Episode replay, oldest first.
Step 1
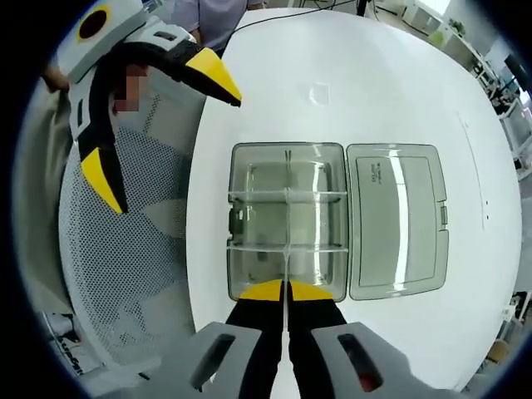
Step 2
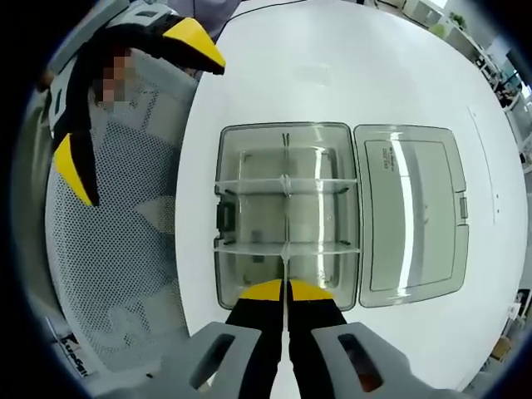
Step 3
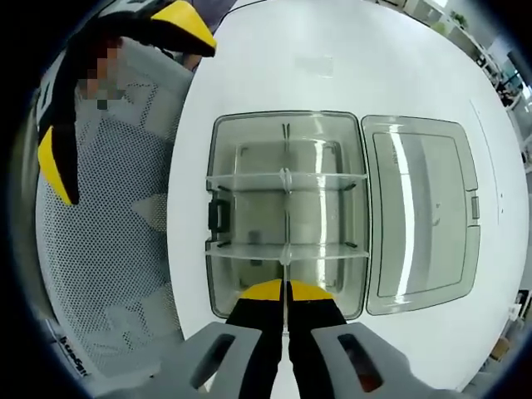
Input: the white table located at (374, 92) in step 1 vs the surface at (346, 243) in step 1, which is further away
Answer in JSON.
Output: {"value": "white table located at (374, 92) in step 1"}
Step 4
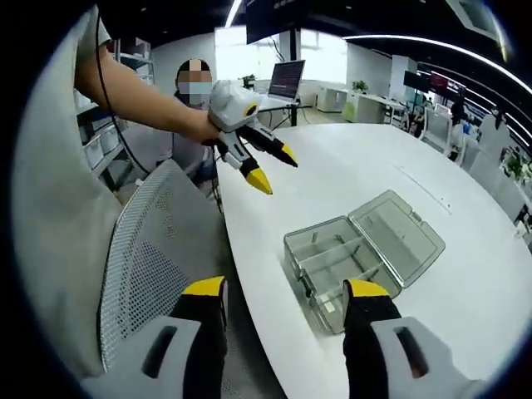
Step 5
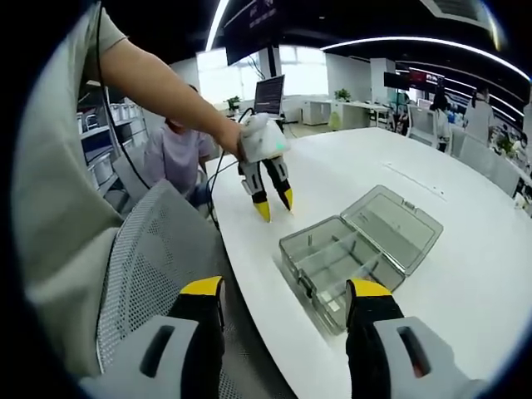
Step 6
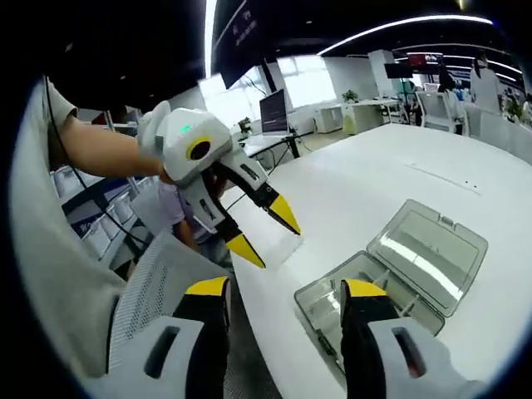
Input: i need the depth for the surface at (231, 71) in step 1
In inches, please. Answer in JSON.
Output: {"value_in": 10.1}
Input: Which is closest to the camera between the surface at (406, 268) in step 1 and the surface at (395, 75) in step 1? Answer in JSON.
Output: {"value": "surface at (406, 268) in step 1"}
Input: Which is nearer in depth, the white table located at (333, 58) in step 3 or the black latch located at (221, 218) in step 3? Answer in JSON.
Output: {"value": "black latch"}
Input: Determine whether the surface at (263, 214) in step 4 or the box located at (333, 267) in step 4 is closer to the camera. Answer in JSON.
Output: {"value": "box located at (333, 267) in step 4"}
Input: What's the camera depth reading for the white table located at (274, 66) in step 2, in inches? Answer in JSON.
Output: {"value_in": 8.2}
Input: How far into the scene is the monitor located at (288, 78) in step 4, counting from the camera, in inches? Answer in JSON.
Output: {"value_in": 30.5}
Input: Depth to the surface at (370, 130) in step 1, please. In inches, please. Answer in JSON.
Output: {"value_in": 8.7}
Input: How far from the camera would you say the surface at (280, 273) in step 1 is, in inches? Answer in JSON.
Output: {"value_in": 7.7}
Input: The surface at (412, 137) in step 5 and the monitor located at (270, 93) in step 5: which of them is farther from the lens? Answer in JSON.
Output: {"value": "surface at (412, 137) in step 5"}
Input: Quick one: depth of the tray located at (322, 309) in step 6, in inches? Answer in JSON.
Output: {"value_in": 8.3}
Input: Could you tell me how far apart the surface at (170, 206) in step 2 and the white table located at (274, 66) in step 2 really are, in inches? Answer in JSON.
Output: {"value_in": 10.0}
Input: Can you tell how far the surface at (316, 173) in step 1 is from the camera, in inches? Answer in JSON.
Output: {"value_in": 8.4}
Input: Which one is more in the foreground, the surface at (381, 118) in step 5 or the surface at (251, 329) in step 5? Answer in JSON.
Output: {"value": "surface at (251, 329) in step 5"}
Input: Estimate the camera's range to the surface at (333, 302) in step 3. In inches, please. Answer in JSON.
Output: {"value_in": 2.9}
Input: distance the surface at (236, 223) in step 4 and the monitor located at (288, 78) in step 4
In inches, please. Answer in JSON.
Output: {"value_in": 33.0}
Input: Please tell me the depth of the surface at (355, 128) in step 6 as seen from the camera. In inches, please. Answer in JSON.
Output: {"value_in": 138.9}
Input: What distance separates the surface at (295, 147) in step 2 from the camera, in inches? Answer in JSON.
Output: {"value_in": 7.3}
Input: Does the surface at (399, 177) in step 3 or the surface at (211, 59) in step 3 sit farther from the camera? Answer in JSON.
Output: {"value": "surface at (211, 59) in step 3"}
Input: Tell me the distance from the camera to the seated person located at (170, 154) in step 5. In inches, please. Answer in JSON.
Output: {"value_in": 29.6}
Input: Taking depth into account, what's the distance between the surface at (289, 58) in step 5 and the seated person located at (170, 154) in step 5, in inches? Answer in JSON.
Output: {"value_in": 181.7}
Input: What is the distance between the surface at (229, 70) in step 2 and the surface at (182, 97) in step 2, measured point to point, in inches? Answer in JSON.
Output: {"value_in": 3.4}
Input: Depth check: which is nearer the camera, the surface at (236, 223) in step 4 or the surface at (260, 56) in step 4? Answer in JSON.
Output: {"value": "surface at (236, 223) in step 4"}
